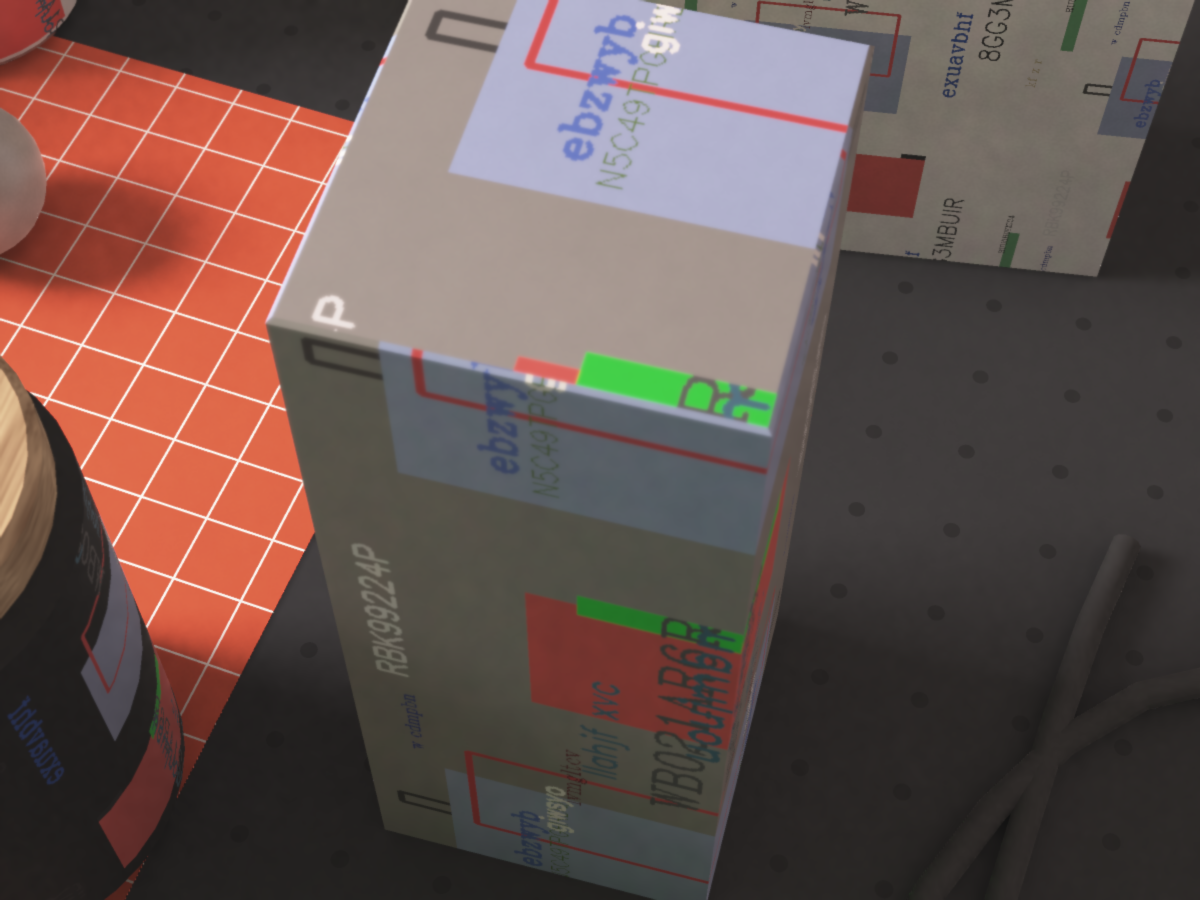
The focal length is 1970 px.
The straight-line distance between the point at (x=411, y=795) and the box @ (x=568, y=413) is 164 mm.
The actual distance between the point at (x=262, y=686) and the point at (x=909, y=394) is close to 177 mm.
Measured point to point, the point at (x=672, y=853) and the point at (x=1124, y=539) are 143 mm apart.
